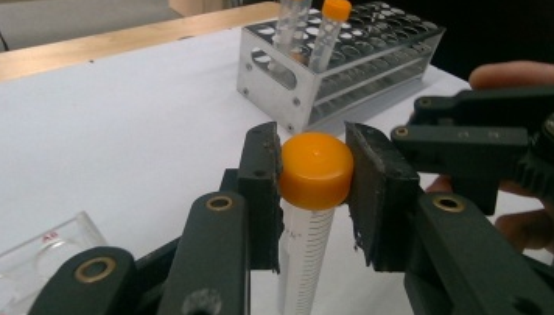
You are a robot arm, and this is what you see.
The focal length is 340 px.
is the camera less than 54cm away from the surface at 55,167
Yes.

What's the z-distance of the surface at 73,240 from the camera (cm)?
Roughly 14.4cm.

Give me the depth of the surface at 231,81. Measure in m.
Roughly 0.385m.

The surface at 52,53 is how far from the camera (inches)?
Roughly 16.1in.

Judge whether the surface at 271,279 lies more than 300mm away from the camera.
No.

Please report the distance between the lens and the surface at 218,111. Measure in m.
Roughly 0.342m.

